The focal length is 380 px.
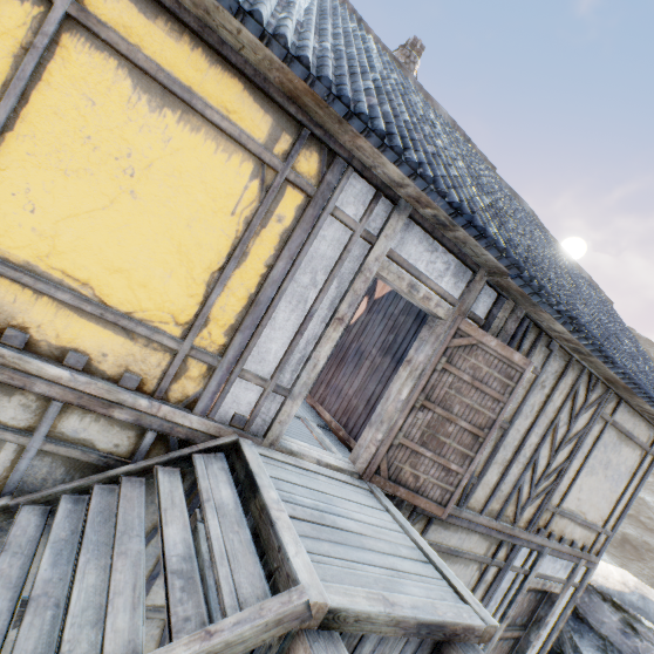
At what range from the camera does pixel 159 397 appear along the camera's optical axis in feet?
10.6

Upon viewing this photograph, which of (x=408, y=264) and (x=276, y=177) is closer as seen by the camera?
(x=276, y=177)

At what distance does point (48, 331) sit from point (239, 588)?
7.54ft

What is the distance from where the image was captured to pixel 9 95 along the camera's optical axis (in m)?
2.36

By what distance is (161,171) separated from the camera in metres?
2.86

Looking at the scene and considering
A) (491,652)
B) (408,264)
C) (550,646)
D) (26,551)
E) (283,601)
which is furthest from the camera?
(550,646)

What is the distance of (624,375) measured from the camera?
5268mm

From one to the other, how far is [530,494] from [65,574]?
20.5 ft

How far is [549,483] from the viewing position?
6.29 m

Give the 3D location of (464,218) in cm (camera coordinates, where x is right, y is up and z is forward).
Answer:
(124, 98, 345)

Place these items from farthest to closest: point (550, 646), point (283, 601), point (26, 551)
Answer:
point (550, 646) > point (26, 551) > point (283, 601)

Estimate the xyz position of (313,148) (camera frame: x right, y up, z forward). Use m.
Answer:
(-0.13, 1.59, 3.33)

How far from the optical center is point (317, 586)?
2.15 metres

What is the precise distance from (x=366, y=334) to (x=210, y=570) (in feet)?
14.8

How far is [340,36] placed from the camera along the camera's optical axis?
385cm

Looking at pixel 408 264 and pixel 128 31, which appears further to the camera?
pixel 408 264

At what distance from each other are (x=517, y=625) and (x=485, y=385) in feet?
19.0

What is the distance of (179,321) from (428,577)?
9.68ft

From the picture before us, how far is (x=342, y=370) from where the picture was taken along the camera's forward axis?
269 inches

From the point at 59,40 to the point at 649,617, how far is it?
13817mm

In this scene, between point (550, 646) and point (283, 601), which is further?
point (550, 646)

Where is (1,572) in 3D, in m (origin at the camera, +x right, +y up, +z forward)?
(-2.04, -1.54, 2.26)

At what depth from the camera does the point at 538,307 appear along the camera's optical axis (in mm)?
4399
